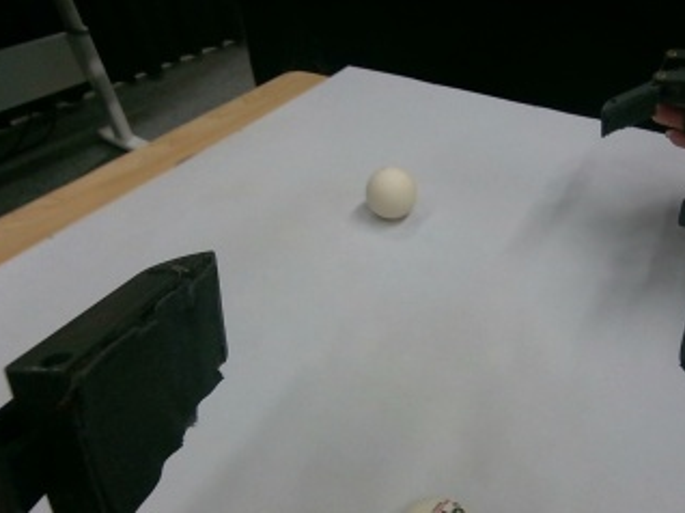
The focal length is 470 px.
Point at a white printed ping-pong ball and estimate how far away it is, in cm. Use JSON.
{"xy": [388, 190], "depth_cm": 35.1}
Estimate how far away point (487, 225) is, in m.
0.37
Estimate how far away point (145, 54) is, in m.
2.02
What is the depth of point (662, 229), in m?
0.36
